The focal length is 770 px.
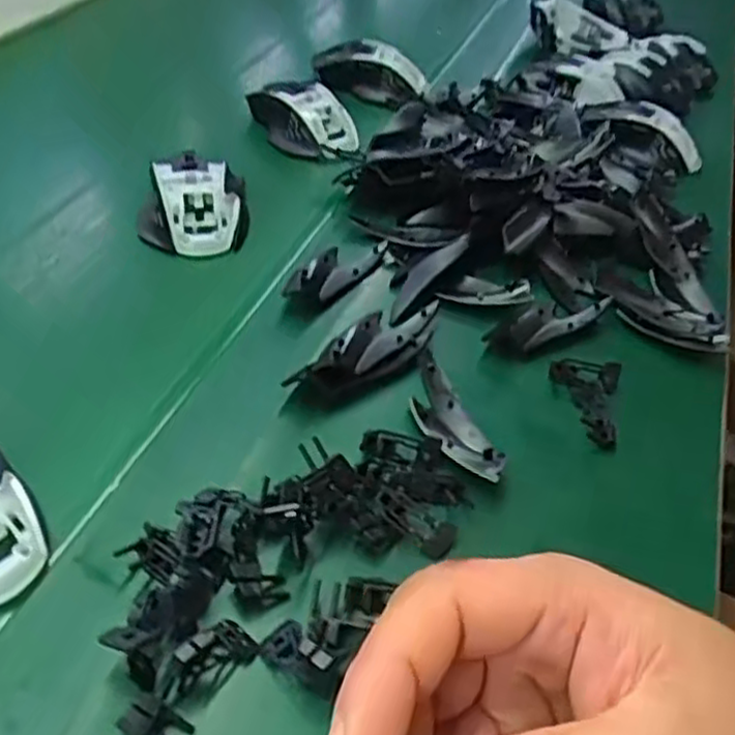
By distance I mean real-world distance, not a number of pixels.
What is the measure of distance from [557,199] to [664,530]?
244 mm

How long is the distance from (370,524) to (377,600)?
3.8 cm

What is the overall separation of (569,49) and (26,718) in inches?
29.32

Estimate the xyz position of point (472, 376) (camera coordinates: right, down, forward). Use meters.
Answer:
(0.064, 0.005, 0.472)

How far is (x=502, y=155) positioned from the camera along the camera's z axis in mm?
590

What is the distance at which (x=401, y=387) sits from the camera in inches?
18.31

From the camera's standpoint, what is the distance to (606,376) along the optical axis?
0.475 meters

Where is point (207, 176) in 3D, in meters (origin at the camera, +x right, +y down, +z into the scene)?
(-0.112, -0.134, 0.539)

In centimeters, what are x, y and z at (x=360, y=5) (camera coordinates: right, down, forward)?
(-1.4, -76.5, 162.5)

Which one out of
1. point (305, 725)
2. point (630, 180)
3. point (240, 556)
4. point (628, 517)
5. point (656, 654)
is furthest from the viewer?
point (630, 180)

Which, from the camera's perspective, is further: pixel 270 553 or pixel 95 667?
pixel 270 553

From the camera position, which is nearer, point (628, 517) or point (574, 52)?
point (628, 517)

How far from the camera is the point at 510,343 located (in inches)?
19.22

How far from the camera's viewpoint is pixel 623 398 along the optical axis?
47.9 centimetres

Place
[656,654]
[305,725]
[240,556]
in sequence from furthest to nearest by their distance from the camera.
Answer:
1. [240,556]
2. [305,725]
3. [656,654]

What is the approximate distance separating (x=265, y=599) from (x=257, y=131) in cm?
42.5

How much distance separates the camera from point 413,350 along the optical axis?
468 millimetres

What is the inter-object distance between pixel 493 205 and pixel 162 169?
0.236 m

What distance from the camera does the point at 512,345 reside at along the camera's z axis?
19.21 inches

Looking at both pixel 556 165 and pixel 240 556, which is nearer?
pixel 240 556

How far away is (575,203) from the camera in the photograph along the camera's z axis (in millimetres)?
563

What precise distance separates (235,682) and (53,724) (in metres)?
0.073

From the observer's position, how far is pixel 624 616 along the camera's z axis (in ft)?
0.660
